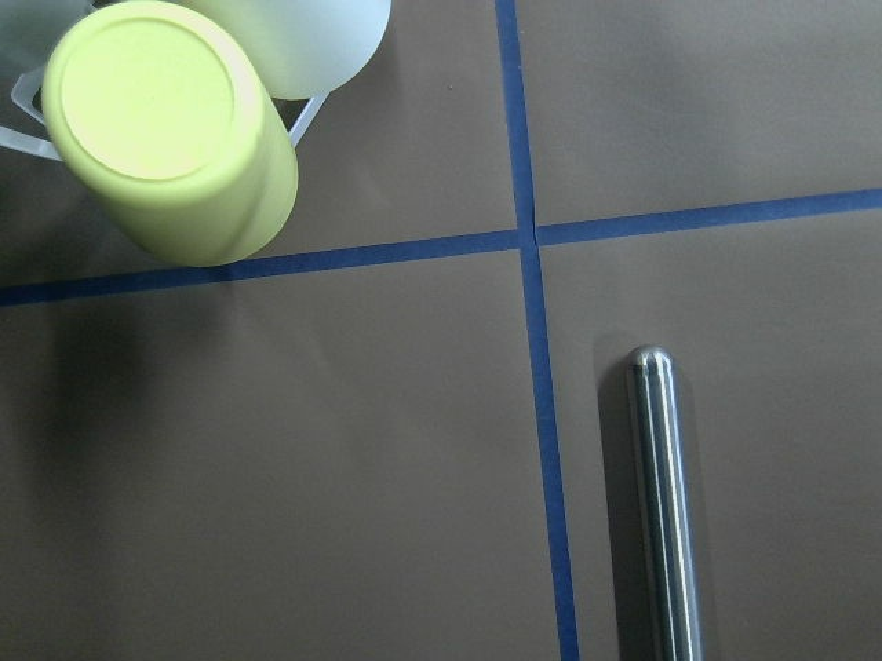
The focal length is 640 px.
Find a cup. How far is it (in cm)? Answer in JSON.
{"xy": [163, 120], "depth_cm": 17.2}
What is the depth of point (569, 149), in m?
0.319
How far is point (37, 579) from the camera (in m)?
0.344
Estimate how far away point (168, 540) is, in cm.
34.0
